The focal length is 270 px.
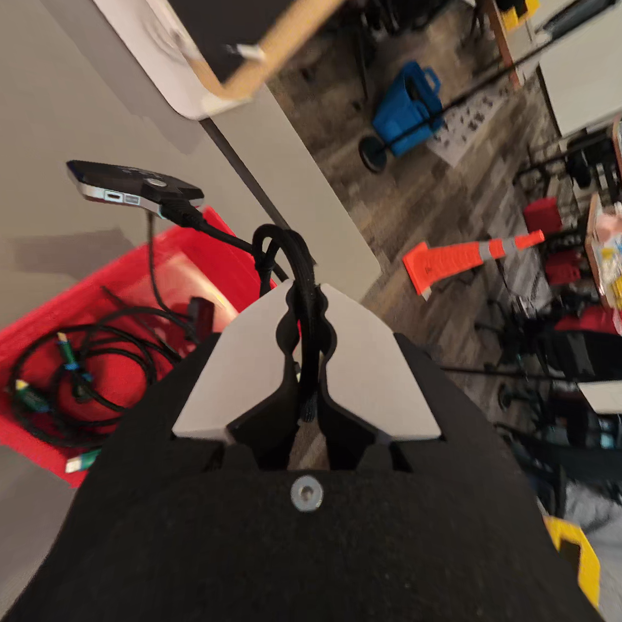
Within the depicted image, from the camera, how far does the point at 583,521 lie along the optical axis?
46.31 inches

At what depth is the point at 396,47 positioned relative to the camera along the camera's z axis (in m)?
2.024

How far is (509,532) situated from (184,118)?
55.0 cm

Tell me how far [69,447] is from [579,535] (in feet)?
5.197

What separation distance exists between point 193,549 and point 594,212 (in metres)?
2.913

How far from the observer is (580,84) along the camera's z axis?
417.7 centimetres

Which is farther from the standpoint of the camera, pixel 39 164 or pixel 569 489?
pixel 569 489

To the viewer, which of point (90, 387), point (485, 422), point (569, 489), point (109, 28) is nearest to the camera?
point (485, 422)

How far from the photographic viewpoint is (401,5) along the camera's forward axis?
1.191 m

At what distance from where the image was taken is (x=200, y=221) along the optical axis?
7.54 inches

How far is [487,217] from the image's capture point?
2.746 meters

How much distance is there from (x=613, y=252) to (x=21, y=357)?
9.156 feet

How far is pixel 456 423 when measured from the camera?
0.066m

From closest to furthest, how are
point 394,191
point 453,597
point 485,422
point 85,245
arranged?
point 453,597 < point 485,422 < point 85,245 < point 394,191

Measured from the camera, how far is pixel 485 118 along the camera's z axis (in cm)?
166.3

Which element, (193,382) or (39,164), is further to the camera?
(39,164)

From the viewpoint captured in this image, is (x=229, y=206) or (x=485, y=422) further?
(x=229, y=206)

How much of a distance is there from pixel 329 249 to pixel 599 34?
6373 millimetres

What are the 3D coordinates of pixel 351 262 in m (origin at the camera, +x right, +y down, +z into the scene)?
(0.091, -0.111, 0.596)

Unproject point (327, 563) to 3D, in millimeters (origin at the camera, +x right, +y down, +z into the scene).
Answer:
(3, 39, 42)

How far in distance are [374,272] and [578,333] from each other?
211.2cm

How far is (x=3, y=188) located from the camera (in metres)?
0.291

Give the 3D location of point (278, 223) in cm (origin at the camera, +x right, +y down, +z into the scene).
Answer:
(-6.0, -16.5, 49.5)
